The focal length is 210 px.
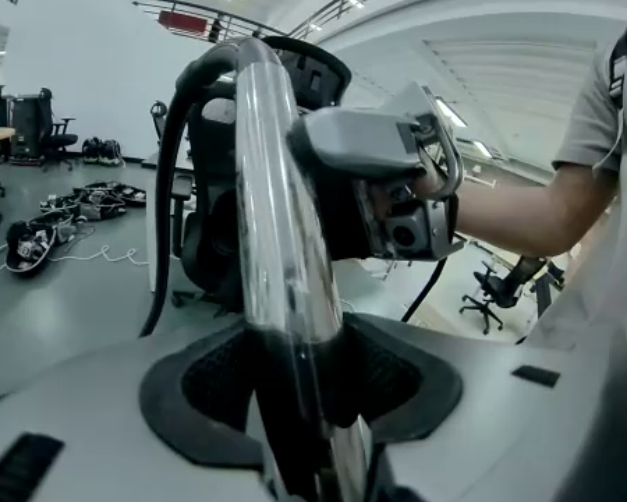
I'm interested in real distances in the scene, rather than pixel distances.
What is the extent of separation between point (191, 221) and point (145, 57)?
13.063 ft

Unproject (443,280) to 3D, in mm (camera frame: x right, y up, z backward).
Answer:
(1964, -506, -3002)

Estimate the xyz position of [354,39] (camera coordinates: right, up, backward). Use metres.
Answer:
(0.582, 2.593, -1.820)

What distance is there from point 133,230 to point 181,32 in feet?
17.176

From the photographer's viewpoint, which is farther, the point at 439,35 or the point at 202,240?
the point at 439,35

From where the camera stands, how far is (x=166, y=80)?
2.348m

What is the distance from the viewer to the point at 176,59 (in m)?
2.217

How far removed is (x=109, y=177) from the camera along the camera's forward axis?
81.32 inches

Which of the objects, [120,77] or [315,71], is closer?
[315,71]

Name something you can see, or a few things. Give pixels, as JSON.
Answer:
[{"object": "tube", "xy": [268, 205]}]

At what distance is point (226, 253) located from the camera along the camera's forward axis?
0.686 m

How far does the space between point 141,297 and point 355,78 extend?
478.1cm

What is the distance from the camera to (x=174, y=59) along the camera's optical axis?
2.206 meters

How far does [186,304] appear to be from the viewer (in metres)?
1.122

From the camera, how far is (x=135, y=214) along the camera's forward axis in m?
1.665

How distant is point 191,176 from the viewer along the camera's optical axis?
2.773 feet

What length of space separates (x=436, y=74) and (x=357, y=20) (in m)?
1.243
